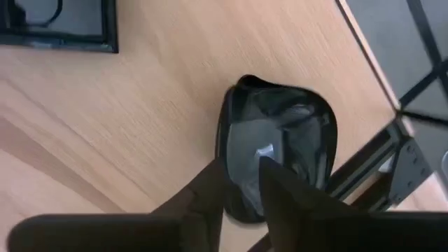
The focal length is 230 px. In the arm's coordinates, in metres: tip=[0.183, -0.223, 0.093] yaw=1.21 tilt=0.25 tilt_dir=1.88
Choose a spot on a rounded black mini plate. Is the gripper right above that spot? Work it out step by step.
Rounded black mini plate: pixel (281, 151)
Spot straight below the gripper: (231, 149)
Error right in the image ≈ 0.032 m
Error up in the image ≈ -0.004 m
Image right, in the arm's axes = (cos(yaw), sin(yaw)) = (cos(1.21), sin(1.21)) = (0.353, 0.936)
Image up, in the arm's axes = (-sin(yaw), cos(yaw)) = (-0.936, 0.353)
Move = error right × image right + error up × image up = 0.032 × (0.353, 0.936) + (-0.004) × (-0.936, 0.353) = (0.015, 0.029) m
Target = tip + move = (0.183, -0.223) + (0.015, 0.029) = (0.198, -0.194) m
Length of the move = √(0.015² + 0.029²) = 0.033 m
Lined up (within 0.02 m)? 0.033 ≥ 0.02, so no
